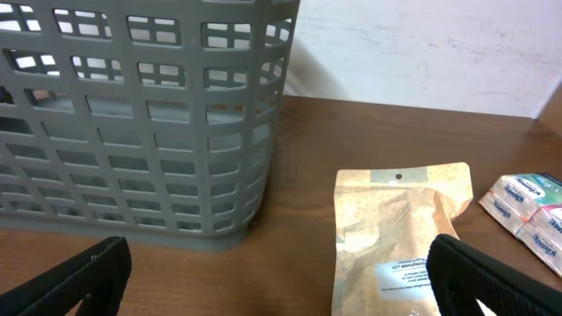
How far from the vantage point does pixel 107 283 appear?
8.6cm

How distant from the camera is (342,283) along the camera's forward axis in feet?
0.88

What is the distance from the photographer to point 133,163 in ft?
0.67

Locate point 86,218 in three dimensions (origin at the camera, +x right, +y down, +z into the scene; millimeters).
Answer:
(-169, 54, 249)

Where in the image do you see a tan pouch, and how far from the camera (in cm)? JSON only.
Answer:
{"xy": [399, 229], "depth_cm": 27.9}

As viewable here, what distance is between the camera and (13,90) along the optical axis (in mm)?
168

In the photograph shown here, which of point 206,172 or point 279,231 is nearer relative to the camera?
point 206,172

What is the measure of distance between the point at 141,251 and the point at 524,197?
0.41 metres

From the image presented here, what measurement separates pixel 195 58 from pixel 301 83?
0.48 meters

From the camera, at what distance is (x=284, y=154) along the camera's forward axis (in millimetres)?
432

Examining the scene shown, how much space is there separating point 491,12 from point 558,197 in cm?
36.5

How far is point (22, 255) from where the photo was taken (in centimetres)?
26.3

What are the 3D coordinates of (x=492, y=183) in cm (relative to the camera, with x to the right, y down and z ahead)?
(31.4, 3.9, 41.5)

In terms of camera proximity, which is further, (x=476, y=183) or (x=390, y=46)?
(x=390, y=46)

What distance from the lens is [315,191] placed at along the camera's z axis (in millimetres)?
369

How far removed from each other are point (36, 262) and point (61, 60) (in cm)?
21.1

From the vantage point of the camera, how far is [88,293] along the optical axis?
75 mm

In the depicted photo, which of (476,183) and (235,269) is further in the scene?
(476,183)
